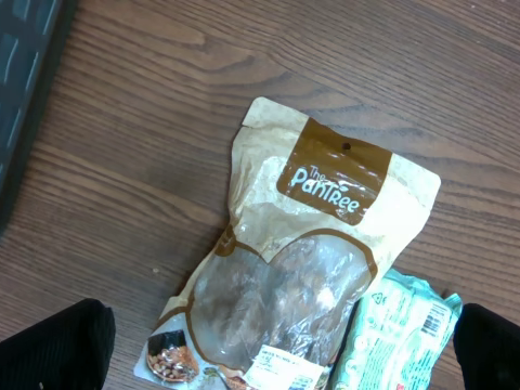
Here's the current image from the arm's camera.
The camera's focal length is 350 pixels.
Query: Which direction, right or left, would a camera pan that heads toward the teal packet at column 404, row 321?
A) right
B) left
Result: A
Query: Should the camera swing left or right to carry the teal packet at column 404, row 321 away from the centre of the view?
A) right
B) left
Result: B
